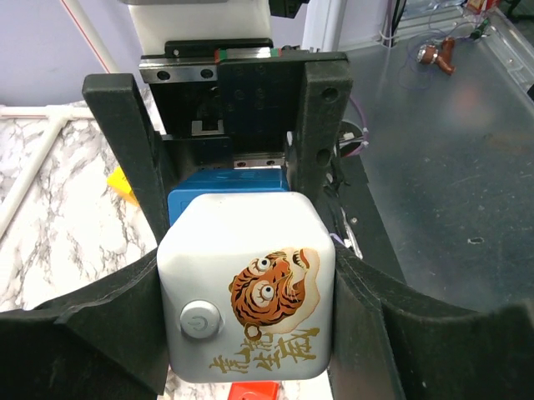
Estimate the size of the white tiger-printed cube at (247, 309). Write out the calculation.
Physical span ≈ 6.9 cm
Opposite edges: (244, 193), (249, 380)
Span in pixels = √((249 − 244)² + (380 − 193)²) = 187 px
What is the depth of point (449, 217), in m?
0.562
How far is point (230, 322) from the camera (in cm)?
10.5
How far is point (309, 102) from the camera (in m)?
0.146
